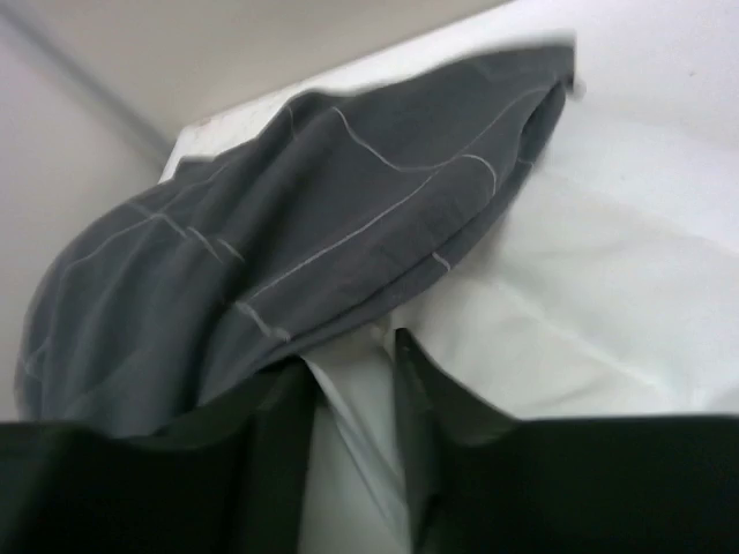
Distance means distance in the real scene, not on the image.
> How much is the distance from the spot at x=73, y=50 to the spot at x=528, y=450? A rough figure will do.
77 cm
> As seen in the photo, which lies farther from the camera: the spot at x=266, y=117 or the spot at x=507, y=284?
The spot at x=266, y=117
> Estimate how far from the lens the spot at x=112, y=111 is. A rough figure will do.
70 cm
